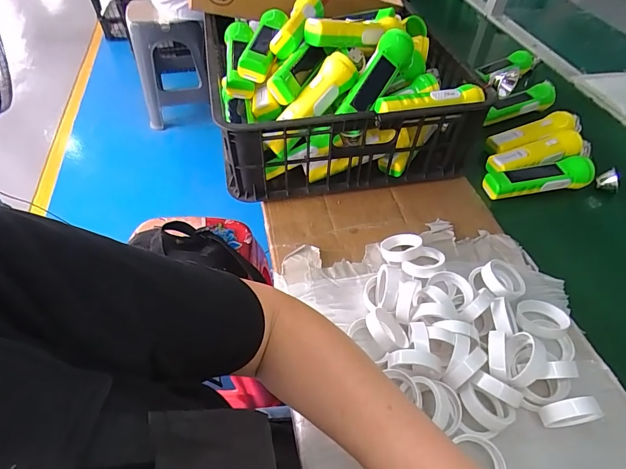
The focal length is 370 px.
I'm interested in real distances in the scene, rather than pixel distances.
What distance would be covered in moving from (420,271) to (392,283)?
0.166 feet

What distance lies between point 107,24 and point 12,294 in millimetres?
1592

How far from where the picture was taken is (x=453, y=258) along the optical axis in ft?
1.620

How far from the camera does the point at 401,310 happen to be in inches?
16.77

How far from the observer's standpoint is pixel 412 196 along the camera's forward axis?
1.874 feet

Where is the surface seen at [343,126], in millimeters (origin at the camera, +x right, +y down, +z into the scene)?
(38, -137, 476)

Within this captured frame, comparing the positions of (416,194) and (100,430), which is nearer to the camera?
(100,430)

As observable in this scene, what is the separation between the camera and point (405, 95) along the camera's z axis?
0.497 meters

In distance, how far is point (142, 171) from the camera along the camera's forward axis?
184.2 centimetres

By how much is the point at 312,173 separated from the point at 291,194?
1.82 inches

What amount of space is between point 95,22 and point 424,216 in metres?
1.497

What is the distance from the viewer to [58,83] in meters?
1.492

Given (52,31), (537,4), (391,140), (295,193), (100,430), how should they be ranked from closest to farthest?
1. (100,430)
2. (391,140)
3. (295,193)
4. (537,4)
5. (52,31)

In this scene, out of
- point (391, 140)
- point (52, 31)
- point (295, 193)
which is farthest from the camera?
point (52, 31)

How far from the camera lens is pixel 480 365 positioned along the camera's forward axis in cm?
35.8

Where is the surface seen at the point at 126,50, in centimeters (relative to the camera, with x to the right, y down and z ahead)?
(-76.1, -75.1, 152.9)

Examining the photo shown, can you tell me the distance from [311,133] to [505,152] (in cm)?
31.8

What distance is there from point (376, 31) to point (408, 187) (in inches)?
8.81

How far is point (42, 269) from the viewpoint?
0.170 m

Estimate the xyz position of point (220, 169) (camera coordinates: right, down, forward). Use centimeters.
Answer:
(-43.3, -30.3, 174.8)

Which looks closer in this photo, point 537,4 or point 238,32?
point 238,32

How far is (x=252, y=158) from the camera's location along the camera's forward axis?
1.619 feet

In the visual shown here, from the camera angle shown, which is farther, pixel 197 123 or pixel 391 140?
pixel 197 123
